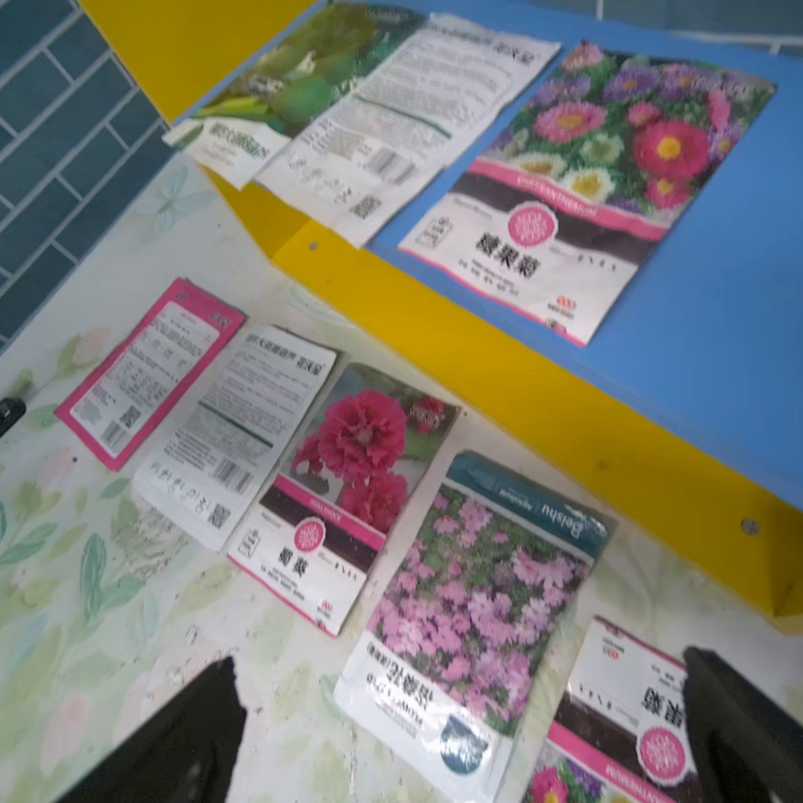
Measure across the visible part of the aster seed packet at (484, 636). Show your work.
Actual size ≈ 10.6 cm
Edge pixels: (386, 589), (538, 663)
Size in pixels = √((538 − 386)² + (663 − 589)²) = 169 px
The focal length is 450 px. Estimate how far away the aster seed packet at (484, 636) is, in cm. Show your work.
Depth = focal length × actual size ÷ size in pixels = 450 × 10.6 ÷ 169 = 28.2 cm
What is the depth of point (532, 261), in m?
0.217
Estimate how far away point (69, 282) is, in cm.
53.3
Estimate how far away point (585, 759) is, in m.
0.249
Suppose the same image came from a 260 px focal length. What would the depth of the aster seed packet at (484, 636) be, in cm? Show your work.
Depth = focal length × actual size ÷ size in pixels = 260 × 10.6 ÷ 169 = 16.3 cm
